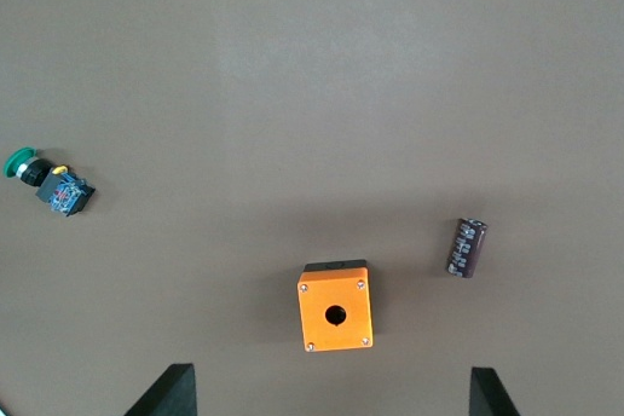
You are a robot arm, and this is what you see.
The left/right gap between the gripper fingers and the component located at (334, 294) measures 2.1 cm to the left.
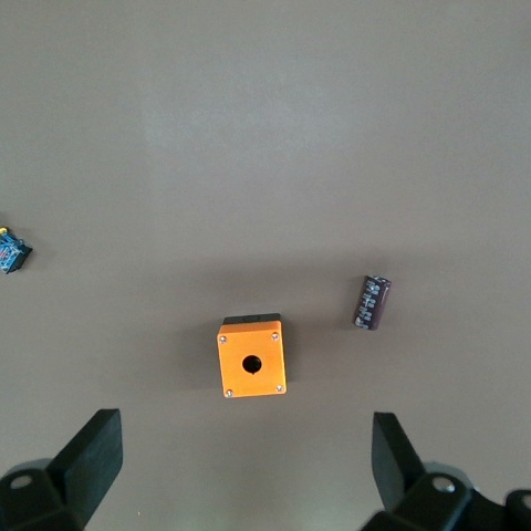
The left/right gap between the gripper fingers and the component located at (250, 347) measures 1.9 cm to the left.
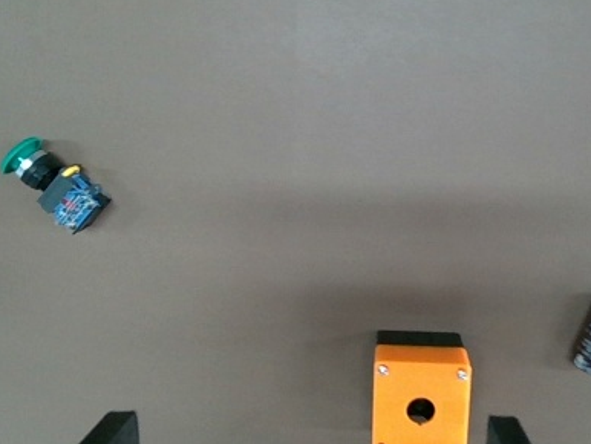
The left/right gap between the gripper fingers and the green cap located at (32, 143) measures 24.3 cm to the left.
